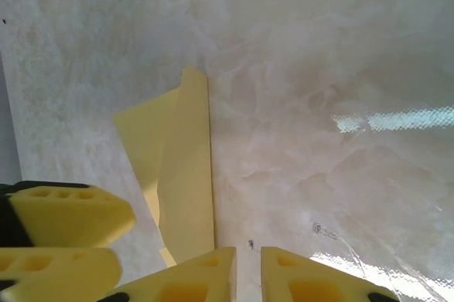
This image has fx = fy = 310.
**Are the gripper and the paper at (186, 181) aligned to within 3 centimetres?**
No

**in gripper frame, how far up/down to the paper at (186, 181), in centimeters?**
3.2 centimetres down.

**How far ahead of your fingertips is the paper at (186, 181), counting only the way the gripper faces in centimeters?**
Approx. 9.5 centimetres.

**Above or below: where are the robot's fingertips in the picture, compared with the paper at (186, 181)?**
Below.

